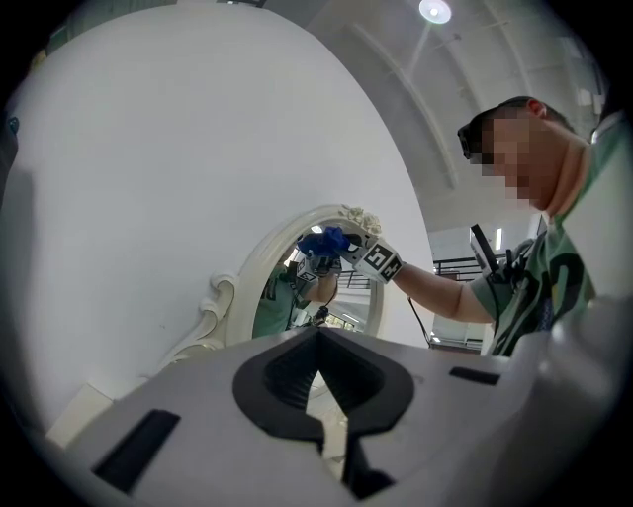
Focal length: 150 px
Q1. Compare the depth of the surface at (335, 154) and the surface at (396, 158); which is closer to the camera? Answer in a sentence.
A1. Between the surface at (335, 154) and the surface at (396, 158), the one that comes first in depth is the surface at (335, 154).

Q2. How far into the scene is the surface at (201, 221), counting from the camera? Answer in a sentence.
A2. From where the picture was taken, the surface at (201, 221) is about 25.5cm away.

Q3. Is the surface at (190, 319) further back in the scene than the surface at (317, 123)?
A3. No

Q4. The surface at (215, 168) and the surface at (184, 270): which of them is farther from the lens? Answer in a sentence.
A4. Of the surface at (215, 168) and the surface at (184, 270), the one farther from the camera is the surface at (215, 168).

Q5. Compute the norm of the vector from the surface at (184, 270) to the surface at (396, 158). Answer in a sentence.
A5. Measured in 3D, the distance from the surface at (184, 270) to the surface at (396, 158) is 154.8cm.

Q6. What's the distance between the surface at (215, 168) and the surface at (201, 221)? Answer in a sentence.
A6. The surface at (215, 168) and the surface at (201, 221) sit about 12.9cm from each other.

